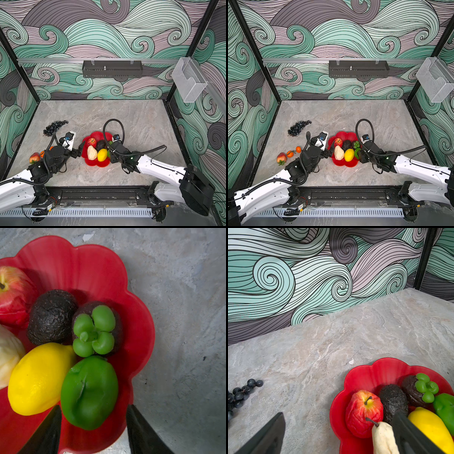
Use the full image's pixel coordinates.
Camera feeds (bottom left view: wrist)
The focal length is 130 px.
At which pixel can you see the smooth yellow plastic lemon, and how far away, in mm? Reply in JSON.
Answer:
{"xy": [38, 378], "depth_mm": 111}

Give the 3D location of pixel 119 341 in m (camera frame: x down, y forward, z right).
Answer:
(0.000, 0.134, 0.006)

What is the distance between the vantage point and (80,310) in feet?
0.43

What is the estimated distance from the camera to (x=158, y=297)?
19.4 cm

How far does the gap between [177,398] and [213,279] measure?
0.517 ft

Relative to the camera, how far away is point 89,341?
109 millimetres

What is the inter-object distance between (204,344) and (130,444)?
0.15 m

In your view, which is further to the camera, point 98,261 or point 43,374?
point 98,261

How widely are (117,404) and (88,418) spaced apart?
0.03 meters

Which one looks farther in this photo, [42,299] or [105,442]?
[42,299]

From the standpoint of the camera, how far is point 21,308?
0.13 meters

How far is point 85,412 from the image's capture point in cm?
10.3

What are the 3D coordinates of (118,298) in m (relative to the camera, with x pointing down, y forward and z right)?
(-0.047, 0.152, 0.005)

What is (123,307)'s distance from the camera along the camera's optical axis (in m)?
0.15

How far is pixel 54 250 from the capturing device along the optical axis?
0.531 feet

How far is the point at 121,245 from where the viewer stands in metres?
0.21

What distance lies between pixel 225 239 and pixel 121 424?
273mm

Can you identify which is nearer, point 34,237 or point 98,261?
point 98,261
